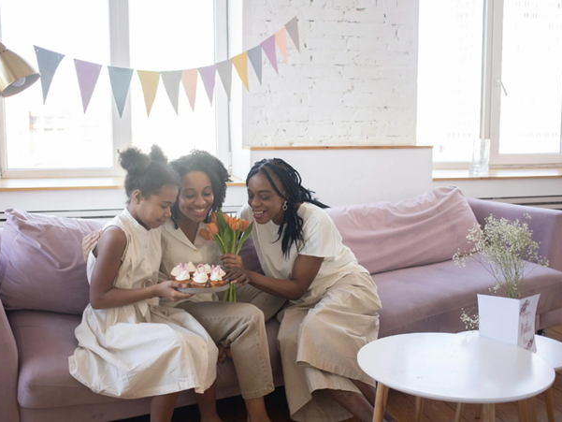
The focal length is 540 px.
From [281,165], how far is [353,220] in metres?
0.75

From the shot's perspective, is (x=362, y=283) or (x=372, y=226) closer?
(x=362, y=283)

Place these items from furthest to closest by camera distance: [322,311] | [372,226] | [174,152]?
[174,152] → [372,226] → [322,311]

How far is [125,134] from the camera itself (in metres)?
3.13

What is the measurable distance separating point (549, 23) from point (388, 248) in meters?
2.41

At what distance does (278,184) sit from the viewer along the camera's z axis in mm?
2032

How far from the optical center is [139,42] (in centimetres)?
312

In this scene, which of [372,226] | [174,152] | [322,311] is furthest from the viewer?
[174,152]

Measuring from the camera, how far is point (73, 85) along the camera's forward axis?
9.93 feet

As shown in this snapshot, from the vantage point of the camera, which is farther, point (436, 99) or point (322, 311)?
point (436, 99)

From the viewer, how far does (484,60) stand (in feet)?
12.6

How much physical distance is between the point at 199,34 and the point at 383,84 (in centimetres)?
117

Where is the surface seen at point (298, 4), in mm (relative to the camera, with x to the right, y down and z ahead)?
(103, -1199, 3148)

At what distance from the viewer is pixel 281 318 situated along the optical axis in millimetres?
2061

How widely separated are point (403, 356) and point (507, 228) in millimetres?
487

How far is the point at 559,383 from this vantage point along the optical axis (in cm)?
232

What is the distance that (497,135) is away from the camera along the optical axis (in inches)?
155

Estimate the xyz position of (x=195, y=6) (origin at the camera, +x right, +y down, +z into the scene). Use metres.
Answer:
(-0.51, -1.23, 3.23)

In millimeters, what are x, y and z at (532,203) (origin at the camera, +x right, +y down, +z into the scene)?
(1625, -48, 3542)

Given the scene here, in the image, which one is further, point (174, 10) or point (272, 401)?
point (174, 10)

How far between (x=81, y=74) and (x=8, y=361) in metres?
1.64

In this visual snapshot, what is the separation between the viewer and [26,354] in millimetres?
1661

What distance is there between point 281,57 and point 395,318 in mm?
1712
